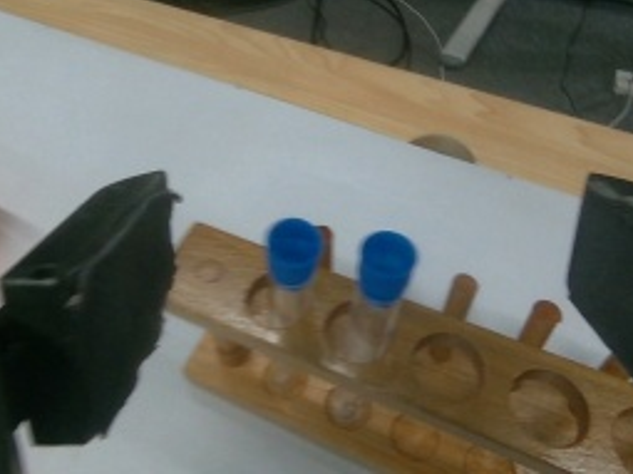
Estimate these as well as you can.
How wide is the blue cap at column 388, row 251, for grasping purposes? 14 millimeters
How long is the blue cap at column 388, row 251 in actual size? 20 millimeters
